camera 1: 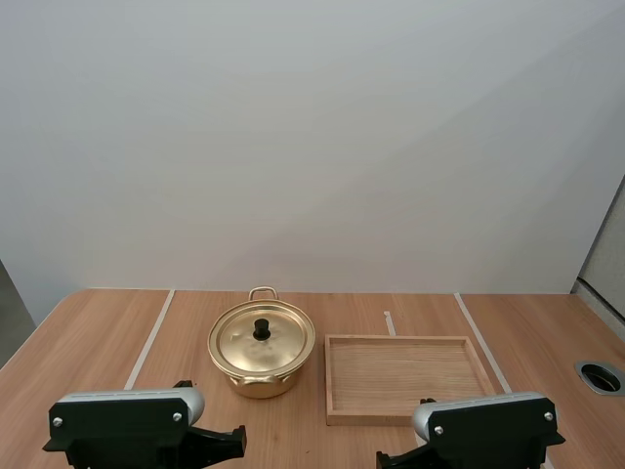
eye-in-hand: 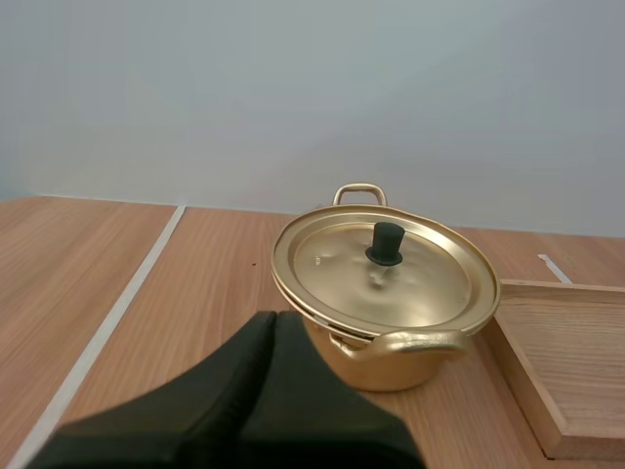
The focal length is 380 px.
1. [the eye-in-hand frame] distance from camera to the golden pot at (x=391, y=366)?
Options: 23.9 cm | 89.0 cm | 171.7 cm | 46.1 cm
23.9 cm
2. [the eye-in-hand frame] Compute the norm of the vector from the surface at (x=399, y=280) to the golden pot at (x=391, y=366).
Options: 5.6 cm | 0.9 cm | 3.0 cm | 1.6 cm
5.6 cm
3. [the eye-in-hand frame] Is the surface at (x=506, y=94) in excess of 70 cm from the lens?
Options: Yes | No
No
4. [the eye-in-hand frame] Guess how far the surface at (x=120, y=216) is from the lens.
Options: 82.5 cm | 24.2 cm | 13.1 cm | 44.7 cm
44.7 cm
